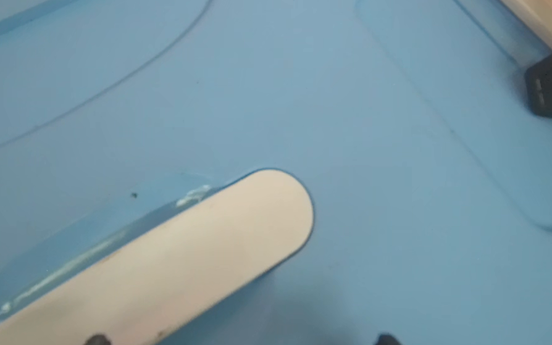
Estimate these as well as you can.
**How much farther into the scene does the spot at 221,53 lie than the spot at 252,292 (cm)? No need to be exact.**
~2 cm.

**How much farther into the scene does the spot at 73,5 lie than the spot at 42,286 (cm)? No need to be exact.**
~3 cm.

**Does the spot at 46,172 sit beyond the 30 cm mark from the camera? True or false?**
False.

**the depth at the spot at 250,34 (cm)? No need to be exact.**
~14 cm.

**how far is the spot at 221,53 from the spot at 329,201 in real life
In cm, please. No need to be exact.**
~6 cm.

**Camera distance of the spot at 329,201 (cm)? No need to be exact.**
~12 cm.

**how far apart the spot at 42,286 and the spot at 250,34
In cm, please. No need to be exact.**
~10 cm.

